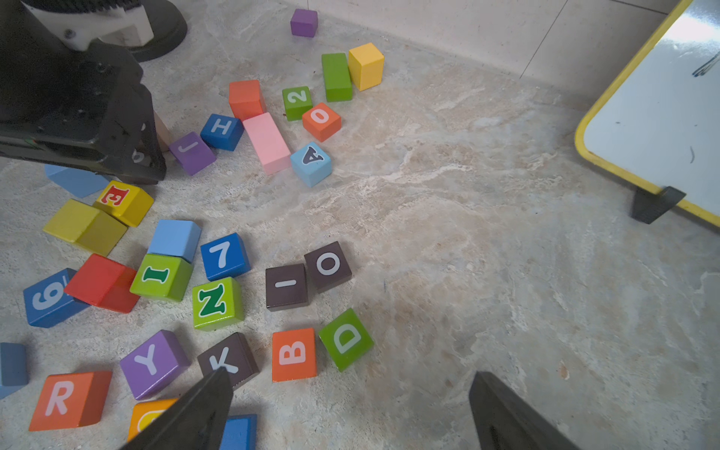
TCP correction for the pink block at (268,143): 0.08 meters left, 0.05 meters up.
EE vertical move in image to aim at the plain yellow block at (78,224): Up.
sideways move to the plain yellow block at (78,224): 0.21 meters left.
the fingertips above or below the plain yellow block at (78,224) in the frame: Below.
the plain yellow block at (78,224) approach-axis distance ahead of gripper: 0.12 meters.
